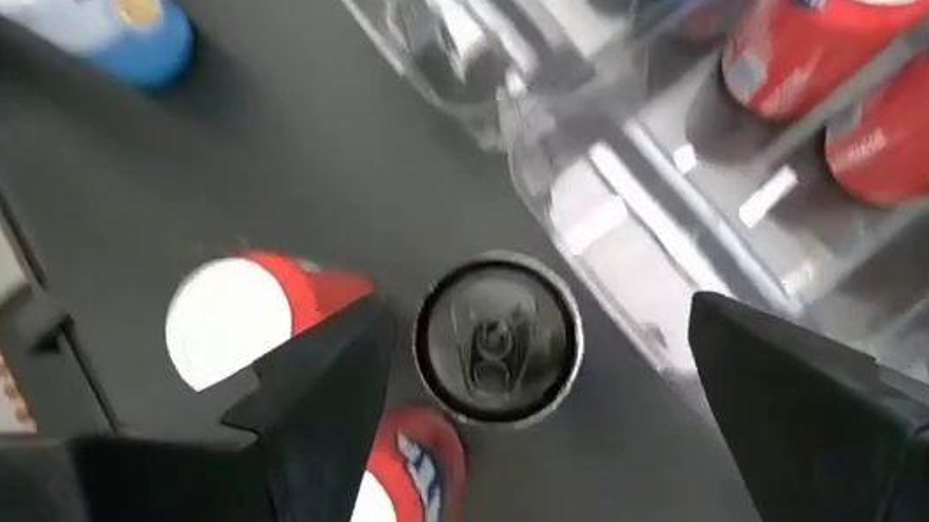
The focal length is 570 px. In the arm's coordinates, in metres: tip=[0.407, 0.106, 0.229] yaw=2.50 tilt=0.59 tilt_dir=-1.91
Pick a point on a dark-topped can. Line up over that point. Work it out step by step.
Dark-topped can: pixel (496, 336)
Where the gripper would land: (566, 314)
Offset right in the image ≈ -0.023 m
Offset up in the image ≈ -0.007 m
Image right, in the arm's axes = (cos(yaw), sin(yaw)) = (cos(2.50), sin(2.50)) = (-0.801, 0.598)
Image up, in the arm's axes = (-sin(yaw), cos(yaw)) = (-0.598, -0.801)
Move = offset right × image right + offset up × image up = -0.023 × (-0.801, 0.598) + (-0.007) × (-0.598, -0.801) = (0.023, -0.008) m
Goal = tip + move = (0.407, 0.106) + (0.023, -0.008) = (0.430, 0.098) m
Distance to move = √(0.023² + (-0.008)²) = 0.024 m
Lined up before moving (within 0.02 m)? 0.024 ≥ 0.02, so no
